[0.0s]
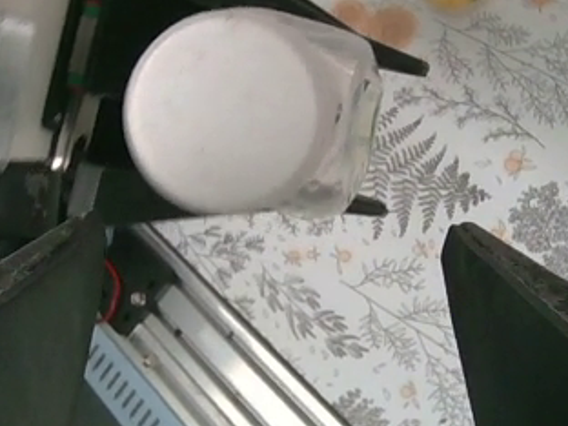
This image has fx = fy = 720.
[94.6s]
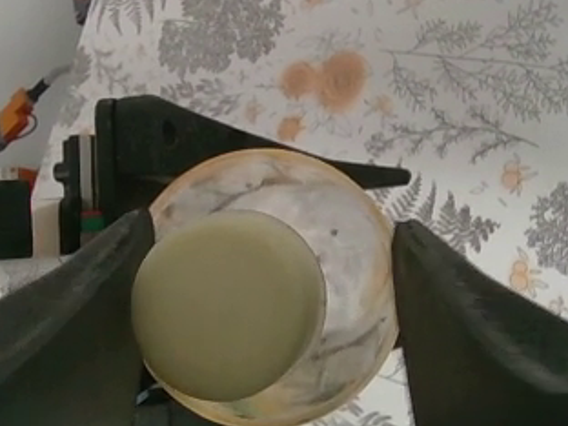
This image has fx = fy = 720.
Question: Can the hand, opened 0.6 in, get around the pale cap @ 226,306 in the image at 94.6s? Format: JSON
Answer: {"answer": false}

